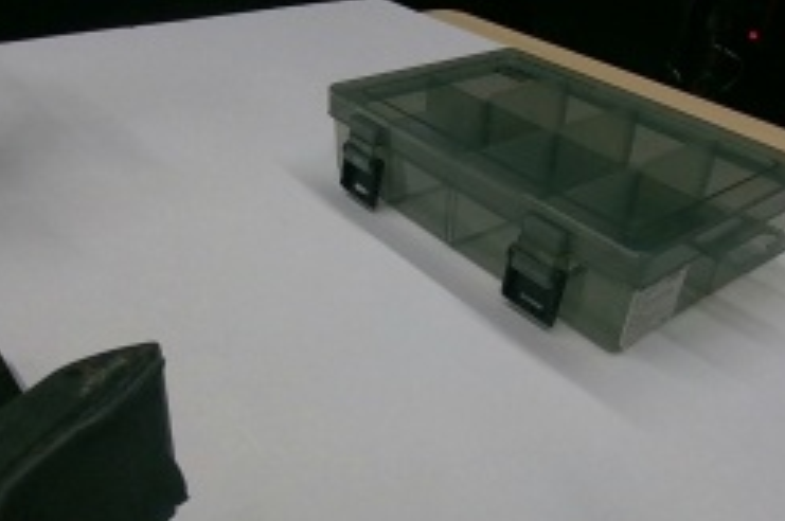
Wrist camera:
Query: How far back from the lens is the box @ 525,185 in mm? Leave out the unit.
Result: 272
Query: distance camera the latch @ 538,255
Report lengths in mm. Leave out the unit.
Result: 263
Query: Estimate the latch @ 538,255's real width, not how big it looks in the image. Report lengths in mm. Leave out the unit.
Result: 24
